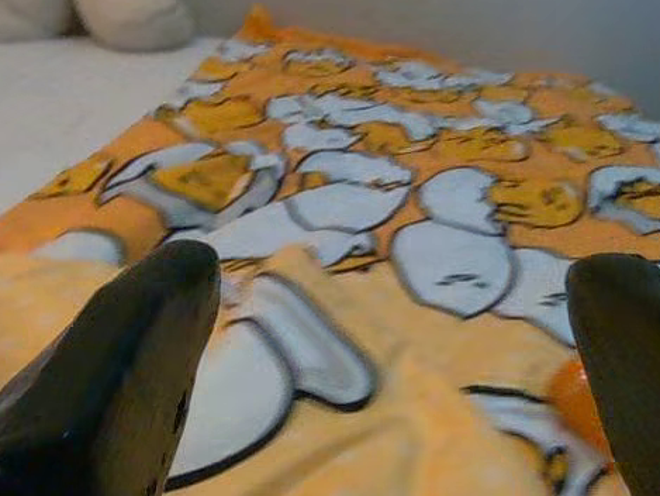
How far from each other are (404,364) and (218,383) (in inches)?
4.09

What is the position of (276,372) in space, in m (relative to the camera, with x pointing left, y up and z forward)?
(0.026, -0.062, 0.289)

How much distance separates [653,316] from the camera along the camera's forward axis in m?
0.076

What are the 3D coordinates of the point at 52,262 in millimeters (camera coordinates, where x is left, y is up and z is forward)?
(185, -10, 389)

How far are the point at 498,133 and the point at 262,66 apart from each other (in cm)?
41.5

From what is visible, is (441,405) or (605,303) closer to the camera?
(605,303)

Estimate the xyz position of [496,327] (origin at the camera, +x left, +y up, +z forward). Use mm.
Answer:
(-121, -58, 417)

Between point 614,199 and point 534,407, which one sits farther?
point 614,199

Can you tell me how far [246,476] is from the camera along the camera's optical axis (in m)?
0.249

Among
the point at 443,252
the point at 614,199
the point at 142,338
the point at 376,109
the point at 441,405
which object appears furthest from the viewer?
the point at 376,109

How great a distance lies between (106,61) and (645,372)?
101.0 centimetres

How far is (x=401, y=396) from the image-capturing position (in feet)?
0.991

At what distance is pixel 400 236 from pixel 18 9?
0.873 metres

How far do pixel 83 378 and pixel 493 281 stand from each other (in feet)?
1.441

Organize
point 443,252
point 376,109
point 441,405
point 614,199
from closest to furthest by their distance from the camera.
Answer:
point 441,405 → point 443,252 → point 614,199 → point 376,109

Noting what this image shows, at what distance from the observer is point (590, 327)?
94 mm

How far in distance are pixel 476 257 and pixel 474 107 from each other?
0.475m

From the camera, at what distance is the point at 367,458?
268mm

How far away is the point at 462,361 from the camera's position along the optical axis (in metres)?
0.383

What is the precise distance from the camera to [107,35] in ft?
3.254

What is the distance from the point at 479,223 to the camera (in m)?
0.553

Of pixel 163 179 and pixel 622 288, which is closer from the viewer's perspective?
pixel 622 288

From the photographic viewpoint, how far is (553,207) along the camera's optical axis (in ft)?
1.981
